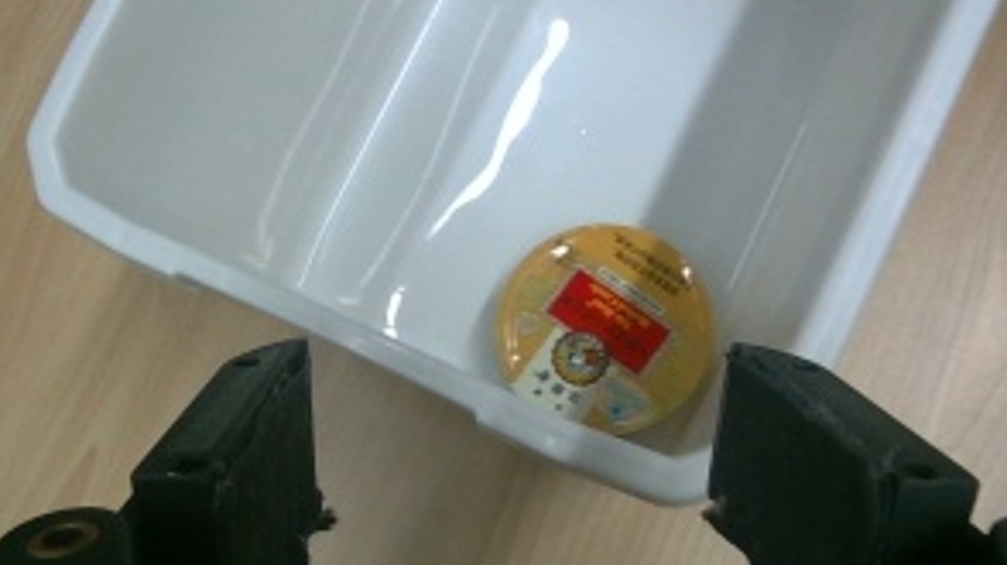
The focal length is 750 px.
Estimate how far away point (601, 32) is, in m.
0.283
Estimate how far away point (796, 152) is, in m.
0.264
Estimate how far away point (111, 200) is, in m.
0.188
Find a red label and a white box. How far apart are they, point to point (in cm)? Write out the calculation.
Red label: at (590, 309), depth ≈ 24.2 cm
White box: at (323, 131), depth ≈ 28.6 cm
Gap in the image plane ≈ 11.9 cm
Depth gap = 28.6 - 24.2 = 4.4 cm
Distance = √(gap in the image plane² + depth gap²) = √(11.9² + 4.4²) = 12.7 cm
